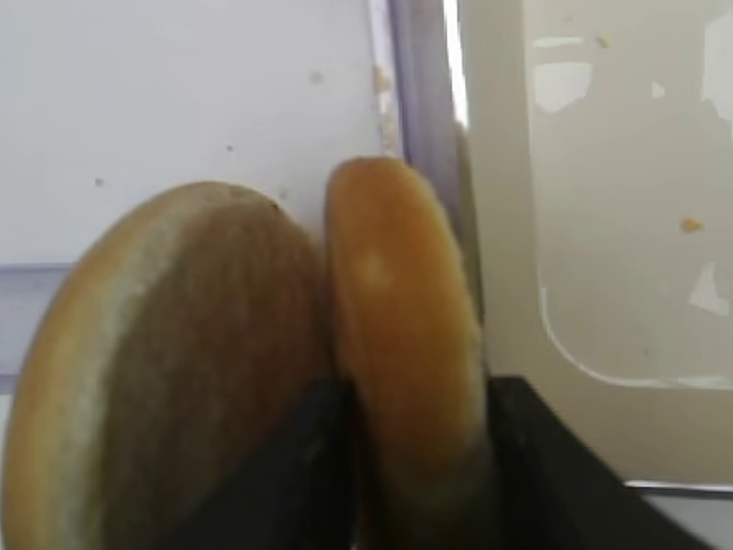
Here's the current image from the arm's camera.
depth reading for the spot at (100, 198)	8 in
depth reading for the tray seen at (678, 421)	7 in
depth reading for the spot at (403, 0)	7 in
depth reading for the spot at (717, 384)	7 in
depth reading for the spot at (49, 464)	4 in
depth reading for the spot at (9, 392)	9 in
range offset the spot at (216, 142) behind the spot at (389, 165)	3 in
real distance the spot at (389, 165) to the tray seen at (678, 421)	4 in
